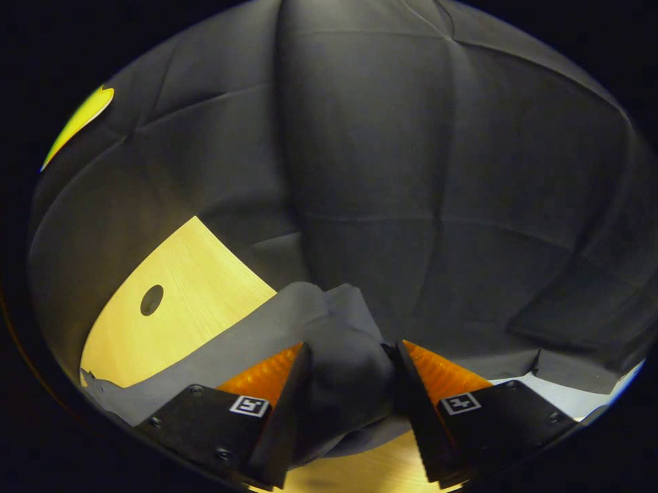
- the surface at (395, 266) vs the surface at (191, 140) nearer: surface at (191, 140)
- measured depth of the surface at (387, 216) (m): 0.395
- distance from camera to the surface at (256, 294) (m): 0.242
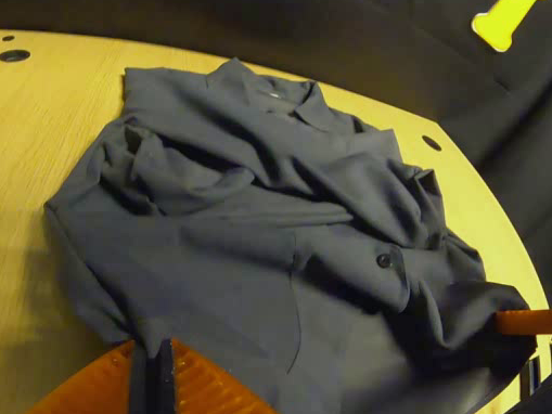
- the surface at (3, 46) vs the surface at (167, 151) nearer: surface at (167, 151)
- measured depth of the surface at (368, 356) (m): 0.281
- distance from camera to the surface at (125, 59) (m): 0.487
